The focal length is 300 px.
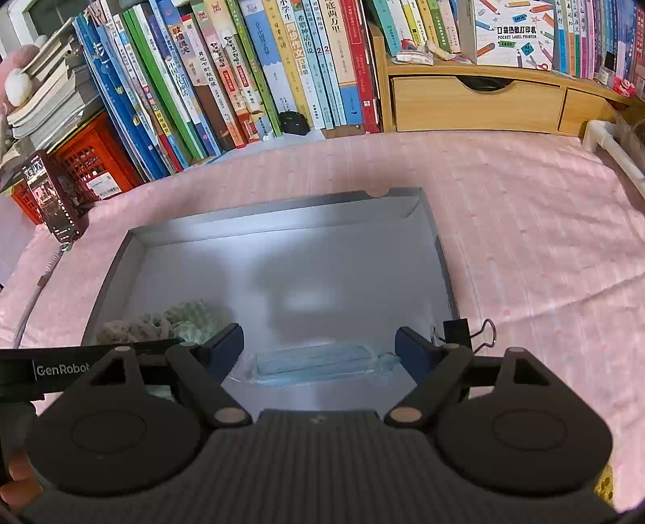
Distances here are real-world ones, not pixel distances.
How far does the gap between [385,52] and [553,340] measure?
0.34 metres

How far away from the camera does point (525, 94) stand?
0.26 meters

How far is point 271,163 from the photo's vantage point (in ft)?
1.14

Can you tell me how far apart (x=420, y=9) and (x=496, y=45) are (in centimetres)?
10.3

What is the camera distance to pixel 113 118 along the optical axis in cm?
31.6

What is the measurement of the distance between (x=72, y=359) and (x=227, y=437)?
0.354ft

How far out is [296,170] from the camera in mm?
329

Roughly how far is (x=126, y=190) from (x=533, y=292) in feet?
1.71

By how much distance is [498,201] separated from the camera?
244mm

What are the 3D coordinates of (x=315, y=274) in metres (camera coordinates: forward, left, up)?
(0.234, 0.003, -0.013)

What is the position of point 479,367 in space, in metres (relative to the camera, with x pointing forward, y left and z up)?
(0.078, -0.049, -0.034)

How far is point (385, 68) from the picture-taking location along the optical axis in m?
0.28

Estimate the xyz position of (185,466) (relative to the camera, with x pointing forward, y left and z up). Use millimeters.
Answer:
(40, 24, -37)

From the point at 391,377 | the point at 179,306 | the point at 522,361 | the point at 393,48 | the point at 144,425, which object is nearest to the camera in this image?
the point at 144,425

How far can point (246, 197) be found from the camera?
0.32 metres

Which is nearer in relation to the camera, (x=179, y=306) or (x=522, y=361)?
(x=522, y=361)

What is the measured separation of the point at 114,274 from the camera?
251mm

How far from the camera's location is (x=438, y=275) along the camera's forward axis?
19.1 centimetres

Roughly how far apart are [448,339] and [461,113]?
0.28m

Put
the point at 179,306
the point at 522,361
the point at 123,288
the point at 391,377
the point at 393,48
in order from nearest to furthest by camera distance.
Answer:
the point at 522,361
the point at 391,377
the point at 179,306
the point at 123,288
the point at 393,48

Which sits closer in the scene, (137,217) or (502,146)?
(502,146)

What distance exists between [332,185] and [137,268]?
0.23 metres

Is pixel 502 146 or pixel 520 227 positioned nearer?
pixel 520 227
